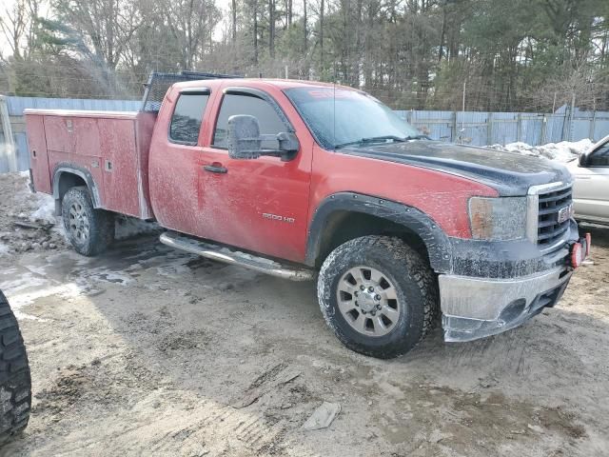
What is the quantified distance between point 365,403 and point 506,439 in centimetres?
81

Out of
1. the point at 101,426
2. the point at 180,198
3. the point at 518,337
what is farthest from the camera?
the point at 180,198

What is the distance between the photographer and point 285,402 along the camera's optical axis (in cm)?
307

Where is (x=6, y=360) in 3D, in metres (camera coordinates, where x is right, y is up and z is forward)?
(-1.49, -0.66, 2.47)

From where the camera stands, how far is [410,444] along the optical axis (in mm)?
2693

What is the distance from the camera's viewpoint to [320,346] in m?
3.82

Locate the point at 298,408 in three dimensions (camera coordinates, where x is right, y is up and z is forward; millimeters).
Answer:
(-38, -1094, 3002)

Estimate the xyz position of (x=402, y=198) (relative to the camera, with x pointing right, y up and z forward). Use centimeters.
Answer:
(65, 20, 325)

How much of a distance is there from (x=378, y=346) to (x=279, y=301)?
57.3 inches

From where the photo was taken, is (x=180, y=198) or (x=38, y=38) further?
(x=38, y=38)

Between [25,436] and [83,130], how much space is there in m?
3.65

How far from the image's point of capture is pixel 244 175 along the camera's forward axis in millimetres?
4137

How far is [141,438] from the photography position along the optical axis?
2721mm

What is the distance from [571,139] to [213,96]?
78.4 feet

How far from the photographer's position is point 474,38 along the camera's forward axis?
3048cm

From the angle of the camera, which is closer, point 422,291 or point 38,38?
point 422,291

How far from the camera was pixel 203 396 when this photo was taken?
123 inches

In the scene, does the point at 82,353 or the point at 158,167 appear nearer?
the point at 82,353

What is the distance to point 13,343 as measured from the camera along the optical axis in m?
2.52

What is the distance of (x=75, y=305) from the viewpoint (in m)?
4.55

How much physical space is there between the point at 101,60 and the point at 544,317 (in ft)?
73.0

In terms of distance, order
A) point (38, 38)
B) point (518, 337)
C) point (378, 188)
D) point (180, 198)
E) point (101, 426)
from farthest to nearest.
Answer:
1. point (38, 38)
2. point (180, 198)
3. point (518, 337)
4. point (378, 188)
5. point (101, 426)

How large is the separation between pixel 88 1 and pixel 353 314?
2378 cm
